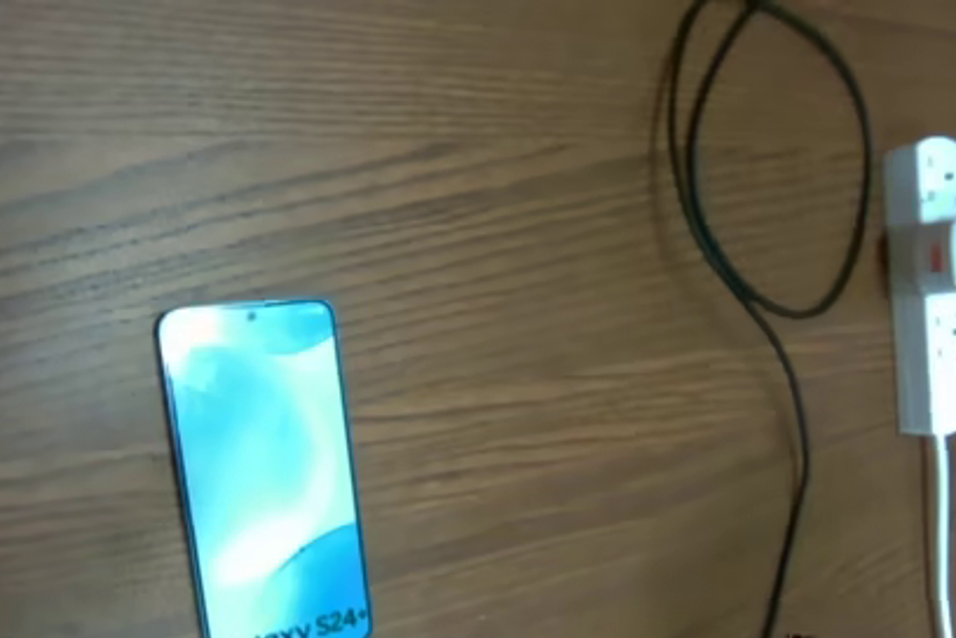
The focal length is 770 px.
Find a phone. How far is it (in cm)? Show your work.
Location: (251, 362)
Edge pixels: (181, 498), (353, 474)
Size in pixels = √((353 - 181)² + (498 - 474)²) = 174 px
Real size ≈ 7.4 cm
Distance = focal length · real size / size in pixels = 770 · 7.4 / 174 = 32.7 cm
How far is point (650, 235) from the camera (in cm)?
43.0
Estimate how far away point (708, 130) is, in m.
0.448
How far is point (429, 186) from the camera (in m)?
0.363
